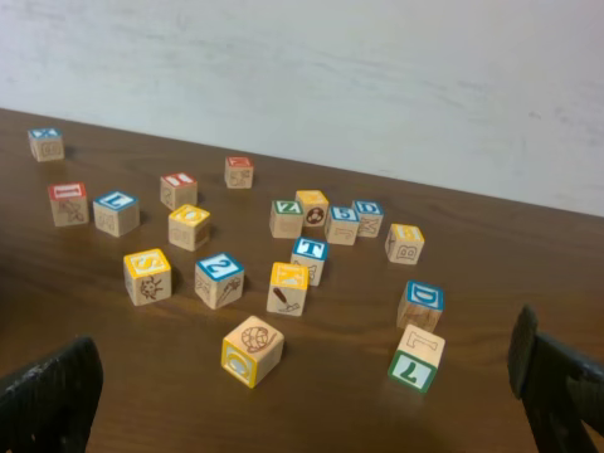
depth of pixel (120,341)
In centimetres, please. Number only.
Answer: 29.2
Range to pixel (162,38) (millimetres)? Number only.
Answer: 543
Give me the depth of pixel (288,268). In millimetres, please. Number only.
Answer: 344
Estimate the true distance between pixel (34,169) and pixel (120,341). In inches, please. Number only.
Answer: 11.7
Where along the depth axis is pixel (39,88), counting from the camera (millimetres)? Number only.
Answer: 587
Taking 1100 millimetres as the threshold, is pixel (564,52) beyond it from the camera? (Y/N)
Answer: N
